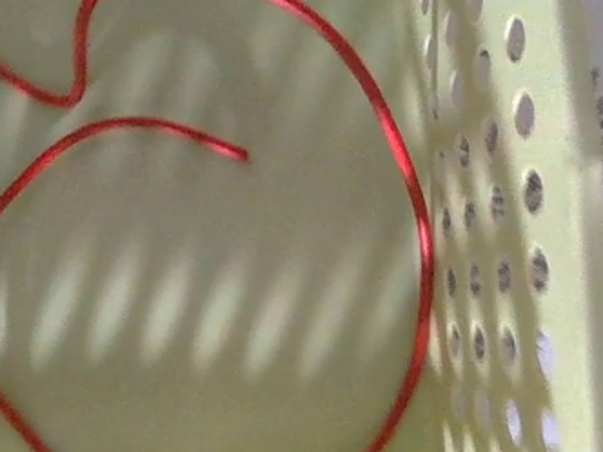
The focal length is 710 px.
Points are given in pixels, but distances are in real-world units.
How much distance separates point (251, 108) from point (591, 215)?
108 mm

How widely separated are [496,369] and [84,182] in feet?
0.39

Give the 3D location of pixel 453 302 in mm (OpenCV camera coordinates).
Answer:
(39, 20, 189)

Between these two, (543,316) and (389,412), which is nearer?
(543,316)

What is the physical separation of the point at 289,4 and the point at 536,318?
0.12 m

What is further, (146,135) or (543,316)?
(146,135)

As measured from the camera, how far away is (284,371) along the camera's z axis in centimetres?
19.7

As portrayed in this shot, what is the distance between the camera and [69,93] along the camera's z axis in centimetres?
20.2

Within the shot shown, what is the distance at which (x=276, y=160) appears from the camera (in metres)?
0.20

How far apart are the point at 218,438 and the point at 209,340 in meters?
0.03

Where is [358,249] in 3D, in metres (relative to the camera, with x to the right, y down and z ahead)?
(0.016, 0.007, 0.203)

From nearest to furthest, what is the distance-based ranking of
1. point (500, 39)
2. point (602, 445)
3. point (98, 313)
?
point (602, 445)
point (500, 39)
point (98, 313)

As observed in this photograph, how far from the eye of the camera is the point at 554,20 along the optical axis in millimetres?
127

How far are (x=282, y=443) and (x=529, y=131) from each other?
108 millimetres

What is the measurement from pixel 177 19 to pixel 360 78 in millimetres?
56

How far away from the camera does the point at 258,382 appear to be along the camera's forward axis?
0.645 feet

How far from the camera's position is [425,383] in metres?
0.20

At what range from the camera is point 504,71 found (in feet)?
0.49

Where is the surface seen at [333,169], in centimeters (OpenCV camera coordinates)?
(0.9, -1.6, 20.5)

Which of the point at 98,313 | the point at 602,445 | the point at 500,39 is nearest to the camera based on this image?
the point at 602,445

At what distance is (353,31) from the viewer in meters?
0.21

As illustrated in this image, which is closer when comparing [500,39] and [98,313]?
[500,39]

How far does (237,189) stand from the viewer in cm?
20.2
